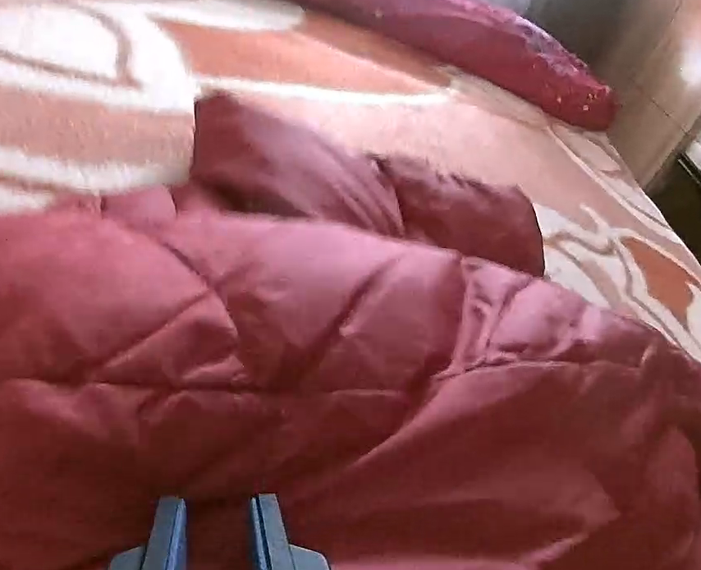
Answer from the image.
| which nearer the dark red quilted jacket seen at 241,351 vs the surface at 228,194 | The dark red quilted jacket seen at 241,351 |
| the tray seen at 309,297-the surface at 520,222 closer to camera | Not in this picture |
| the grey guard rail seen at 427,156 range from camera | Not in view |
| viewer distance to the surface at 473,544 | 0.126 m |
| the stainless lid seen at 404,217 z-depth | Not visible |
